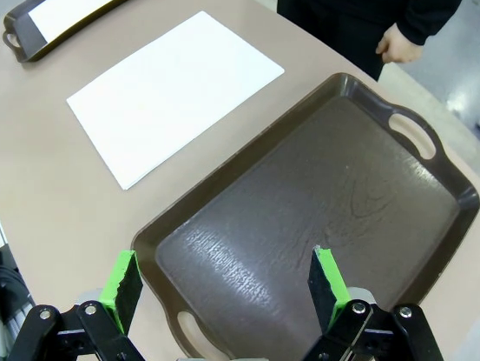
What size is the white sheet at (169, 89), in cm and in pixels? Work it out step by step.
Physical size ≈ 30.1 cm
Edge pixels: (95, 146), (240, 37)
Apparent size = √((240 - 95)² + (146 - 37)²) = 181 px
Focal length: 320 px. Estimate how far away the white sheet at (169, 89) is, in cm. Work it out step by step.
Depth = focal length · physical size / apparent size = 320 · 30.1 / 181 = 53.2 cm
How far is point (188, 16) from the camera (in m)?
0.57
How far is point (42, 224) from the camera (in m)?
0.44
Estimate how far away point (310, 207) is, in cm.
36.7
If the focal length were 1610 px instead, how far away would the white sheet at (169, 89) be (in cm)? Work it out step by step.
Depth = focal length · physical size / apparent size = 1610 · 30.1 / 181 = 267.7 cm
